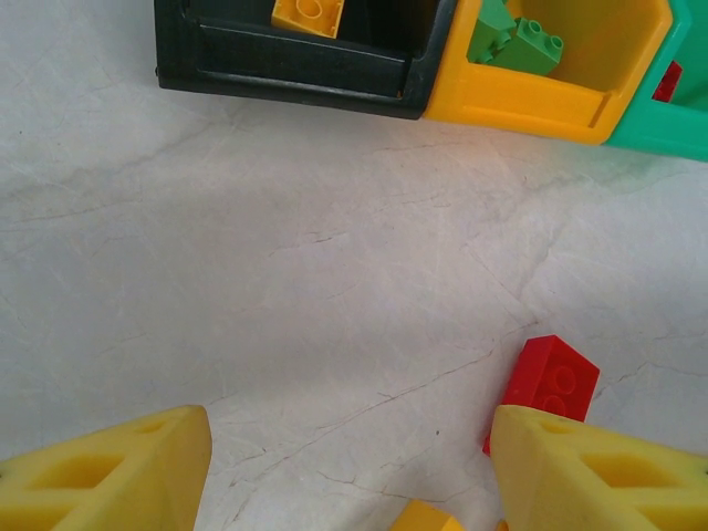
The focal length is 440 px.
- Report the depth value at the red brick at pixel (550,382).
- roughly 20.4 cm
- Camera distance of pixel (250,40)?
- roughly 17.4 cm
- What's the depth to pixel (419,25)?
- roughly 19.6 cm
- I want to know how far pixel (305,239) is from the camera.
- roughly 20.5 cm
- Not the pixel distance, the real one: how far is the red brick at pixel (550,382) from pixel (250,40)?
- roughly 20.1 cm
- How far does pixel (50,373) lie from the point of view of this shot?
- roughly 15.8 cm
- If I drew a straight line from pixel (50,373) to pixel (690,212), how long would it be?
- roughly 39.7 cm
